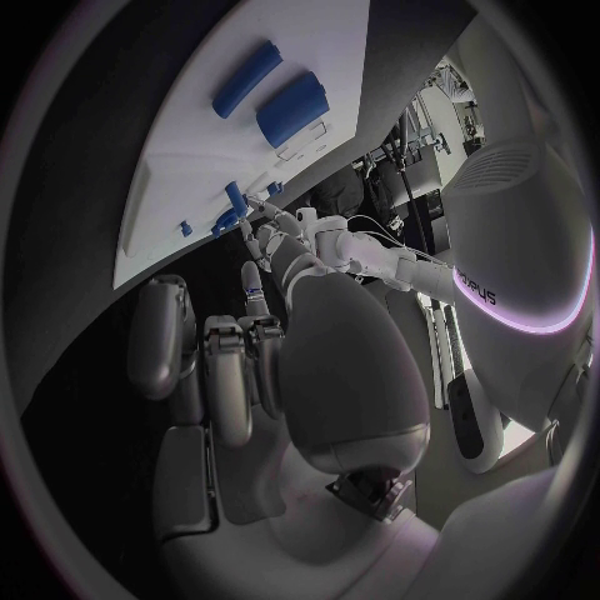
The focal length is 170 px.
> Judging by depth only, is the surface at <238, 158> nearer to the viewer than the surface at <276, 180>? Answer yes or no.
Yes.
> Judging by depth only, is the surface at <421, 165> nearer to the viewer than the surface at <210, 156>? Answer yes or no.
No.
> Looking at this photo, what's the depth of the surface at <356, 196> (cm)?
~137.4 centimeters.
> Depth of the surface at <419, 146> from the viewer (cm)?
~105.8 centimeters.
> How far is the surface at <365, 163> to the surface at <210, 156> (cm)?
~159.8 centimeters.
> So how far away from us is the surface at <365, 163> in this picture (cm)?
~125.1 centimeters.
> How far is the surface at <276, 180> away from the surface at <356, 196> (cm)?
~134.2 centimeters.
